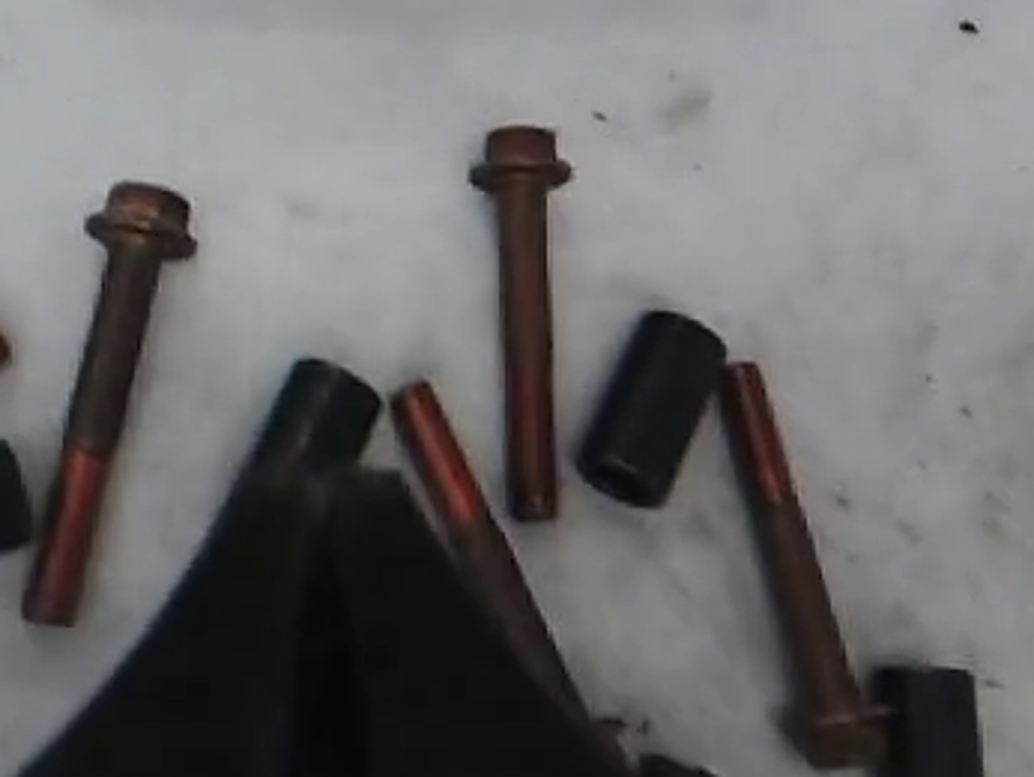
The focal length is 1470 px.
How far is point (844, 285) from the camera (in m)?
0.31
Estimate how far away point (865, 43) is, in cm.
33.2
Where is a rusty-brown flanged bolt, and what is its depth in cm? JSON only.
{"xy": [141, 228], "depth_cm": 25.6}
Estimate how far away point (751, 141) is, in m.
0.31
